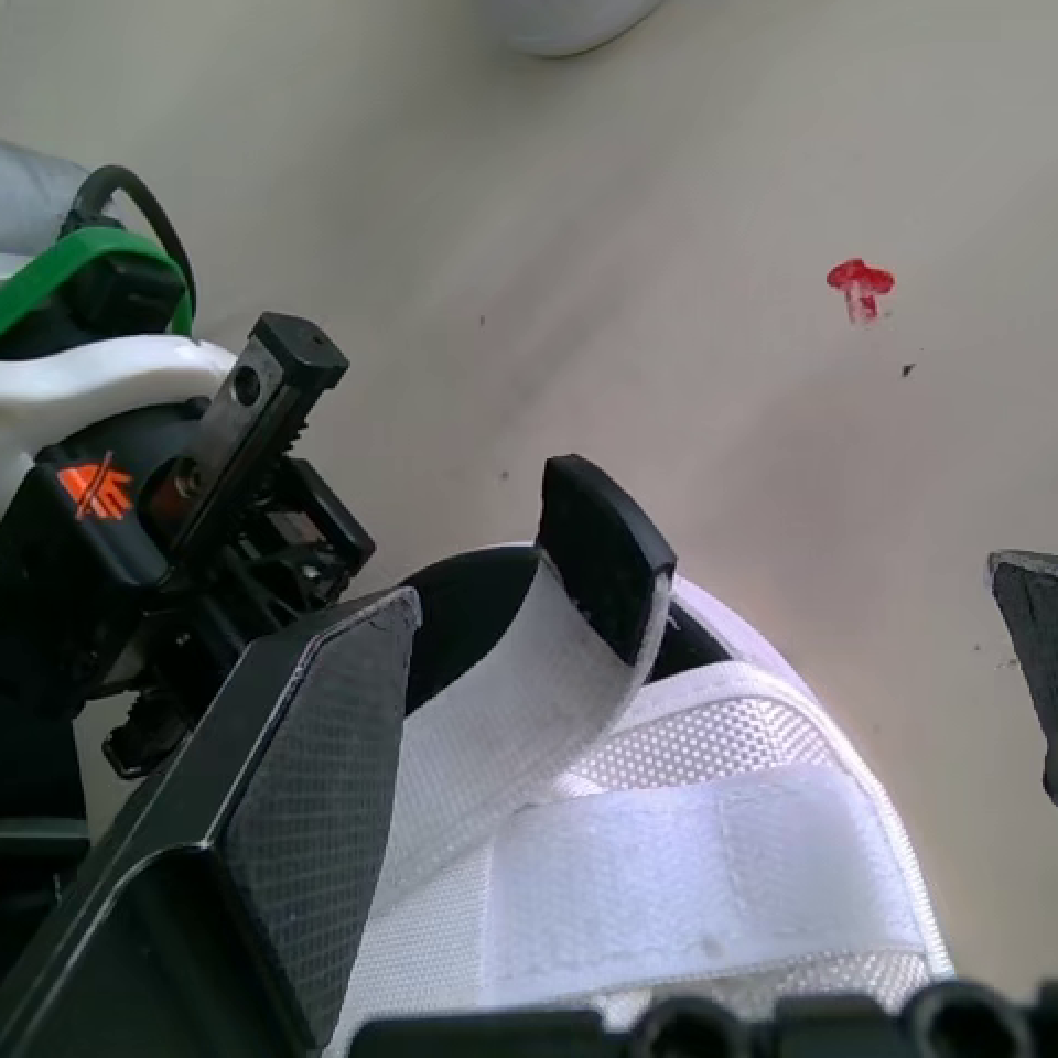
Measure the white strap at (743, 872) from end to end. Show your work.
Actual span ≈ 5.7 cm
Edge pixels: (489, 907), (891, 853)
Span in pixels = √((891 - 489)² + (907 - 853)²) = 406 px
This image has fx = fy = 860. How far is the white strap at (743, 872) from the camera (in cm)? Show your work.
Depth = focal length × actual span / span in pixels = 860 × 5.7 / 406 = 12.1 cm
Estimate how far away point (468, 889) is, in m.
0.13
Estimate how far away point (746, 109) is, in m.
0.18
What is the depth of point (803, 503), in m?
0.15
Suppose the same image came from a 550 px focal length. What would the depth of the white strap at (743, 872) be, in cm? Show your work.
Depth = focal length × actual span / span in pixels = 550 × 5.7 / 406 = 7.7 cm
